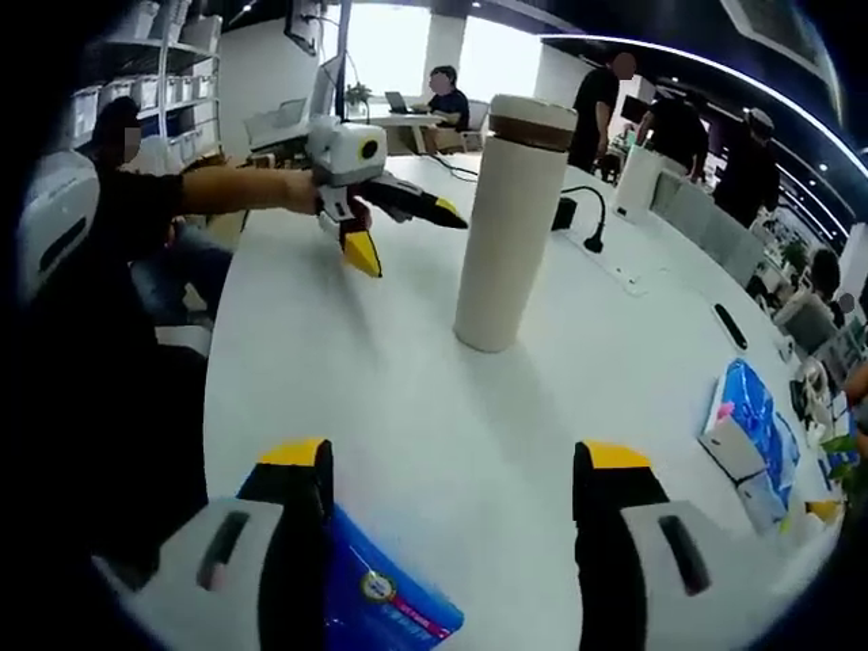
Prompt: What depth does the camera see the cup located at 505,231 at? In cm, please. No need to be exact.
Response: About 20 cm from the camera.

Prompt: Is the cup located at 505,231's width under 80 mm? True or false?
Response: true

